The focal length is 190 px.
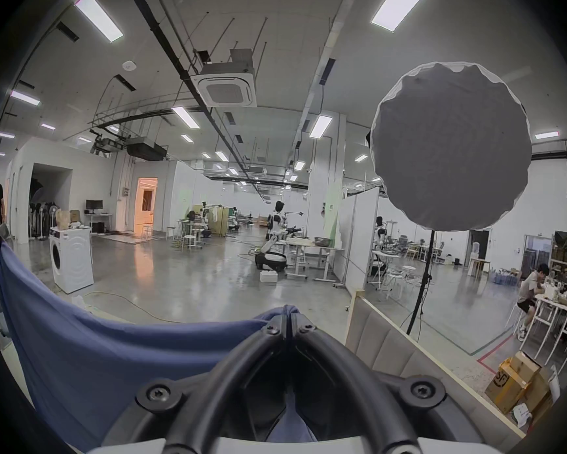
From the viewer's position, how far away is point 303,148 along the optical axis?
6.876 metres

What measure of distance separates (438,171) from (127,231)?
8.678 metres

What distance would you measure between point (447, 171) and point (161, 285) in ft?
11.380

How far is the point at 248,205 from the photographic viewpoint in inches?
291.15

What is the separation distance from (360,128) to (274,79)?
3605 millimetres

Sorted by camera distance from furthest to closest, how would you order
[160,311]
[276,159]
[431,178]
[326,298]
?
[276,159] > [326,298] > [160,311] > [431,178]

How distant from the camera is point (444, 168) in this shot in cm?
55.9

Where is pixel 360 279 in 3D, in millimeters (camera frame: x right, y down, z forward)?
(1150, 781, 2537)

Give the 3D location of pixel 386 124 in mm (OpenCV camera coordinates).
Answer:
(401, -409, 592)

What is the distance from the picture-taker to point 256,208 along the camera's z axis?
7407mm

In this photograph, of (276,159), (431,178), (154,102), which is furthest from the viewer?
(276,159)

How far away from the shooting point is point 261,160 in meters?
7.732

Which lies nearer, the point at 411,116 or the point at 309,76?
the point at 411,116

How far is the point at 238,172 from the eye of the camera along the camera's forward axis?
7.608m

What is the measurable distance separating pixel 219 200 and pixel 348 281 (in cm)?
605.8

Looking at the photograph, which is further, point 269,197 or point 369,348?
point 269,197

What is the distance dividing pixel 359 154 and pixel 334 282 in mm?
5821

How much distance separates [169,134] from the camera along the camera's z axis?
606.3cm

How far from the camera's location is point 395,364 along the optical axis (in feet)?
1.558

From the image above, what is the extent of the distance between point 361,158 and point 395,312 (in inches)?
261.22

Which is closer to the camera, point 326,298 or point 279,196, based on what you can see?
point 326,298

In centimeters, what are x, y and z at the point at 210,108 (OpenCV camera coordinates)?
(-189.0, -303.8, 394.4)

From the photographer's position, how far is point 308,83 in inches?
167.47
